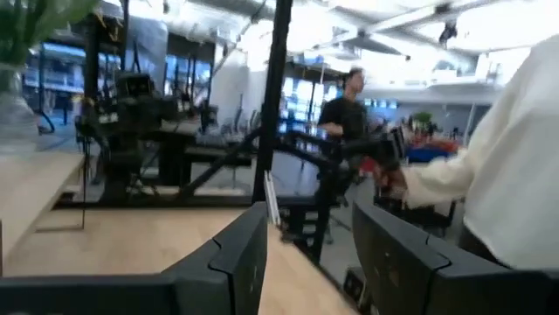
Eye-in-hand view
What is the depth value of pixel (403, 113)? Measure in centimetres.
482.6 centimetres.

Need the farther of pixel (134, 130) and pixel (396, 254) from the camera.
Pixel (134, 130).

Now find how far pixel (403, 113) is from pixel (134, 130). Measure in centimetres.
496.5 centimetres.

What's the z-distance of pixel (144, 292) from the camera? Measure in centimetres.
3.5 centimetres.

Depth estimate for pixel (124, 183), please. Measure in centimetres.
67.7 centimetres.

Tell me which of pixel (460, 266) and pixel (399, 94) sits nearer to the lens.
Pixel (460, 266).

